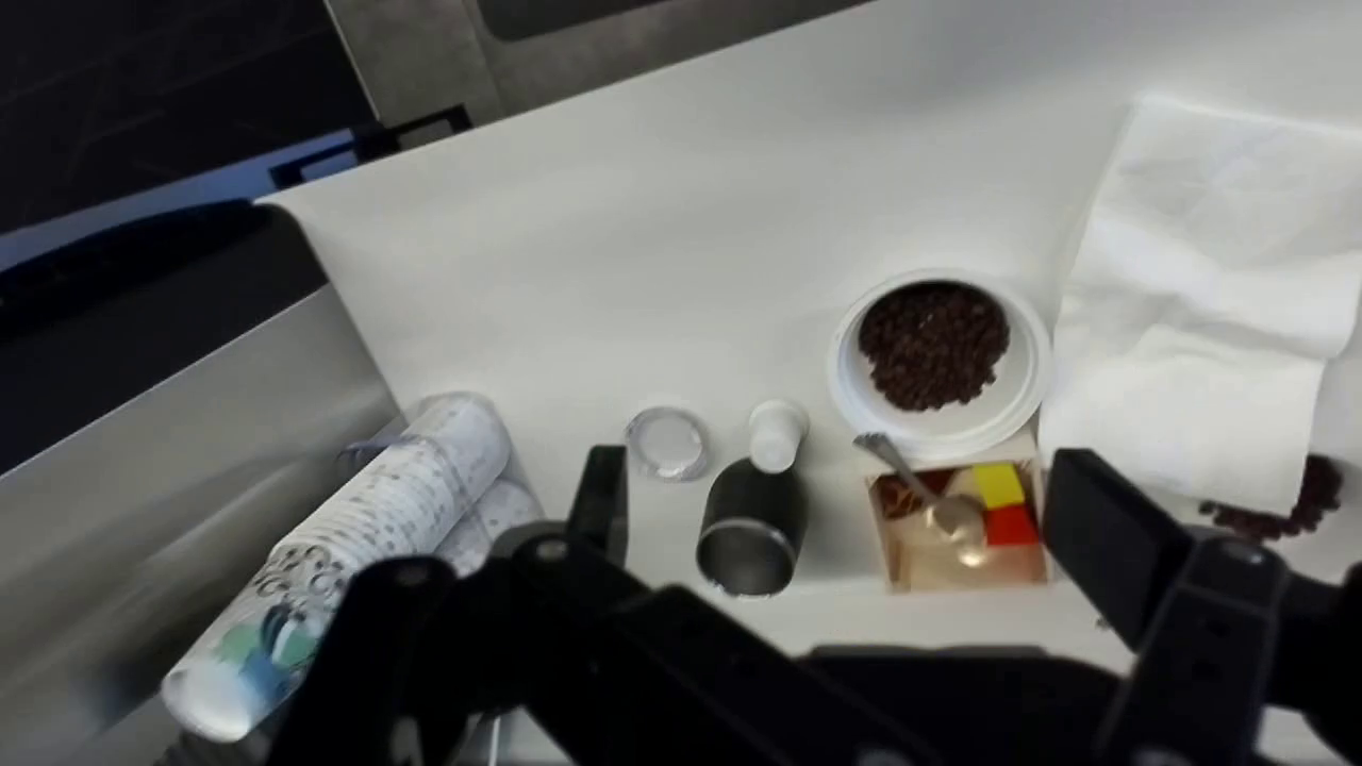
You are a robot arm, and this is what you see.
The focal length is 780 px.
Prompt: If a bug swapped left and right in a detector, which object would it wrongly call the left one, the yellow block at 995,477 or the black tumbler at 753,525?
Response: the yellow block

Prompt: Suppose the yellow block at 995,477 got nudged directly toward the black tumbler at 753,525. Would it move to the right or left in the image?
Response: left

